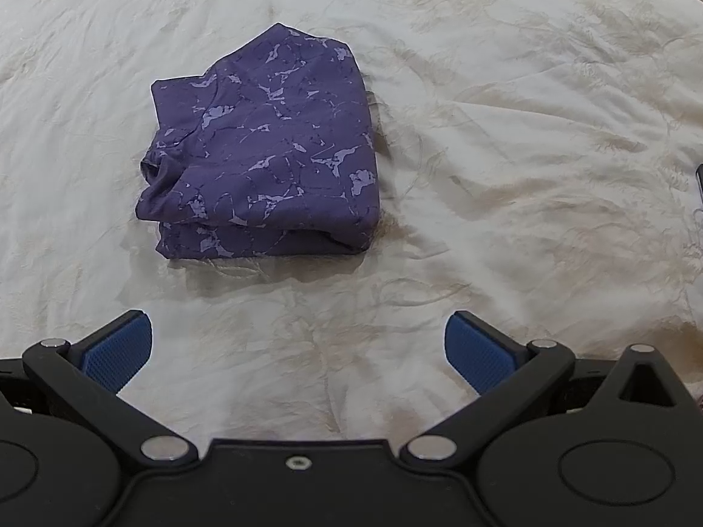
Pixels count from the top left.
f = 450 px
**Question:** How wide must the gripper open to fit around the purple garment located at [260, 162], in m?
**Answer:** 0.222

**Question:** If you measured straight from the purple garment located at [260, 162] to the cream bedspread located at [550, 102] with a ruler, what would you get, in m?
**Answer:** 0.328

